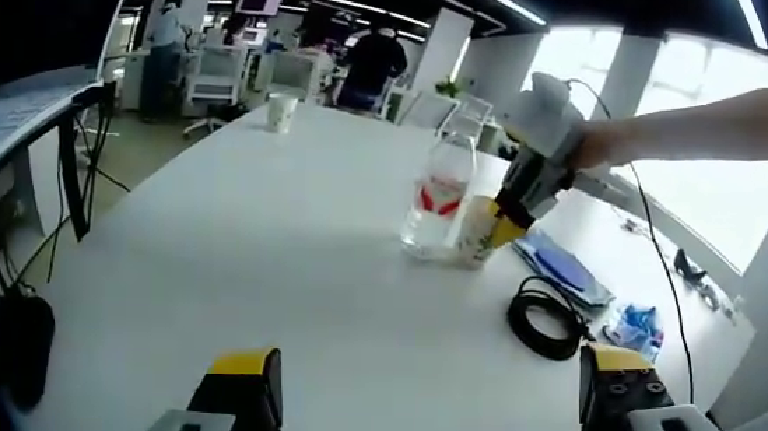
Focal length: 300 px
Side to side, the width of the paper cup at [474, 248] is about four centimetres.
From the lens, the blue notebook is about forty-seven centimetres away.
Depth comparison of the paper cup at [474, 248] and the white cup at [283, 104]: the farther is the white cup.
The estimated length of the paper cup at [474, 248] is nine centimetres.
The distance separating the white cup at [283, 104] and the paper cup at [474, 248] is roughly fifty-two centimetres.
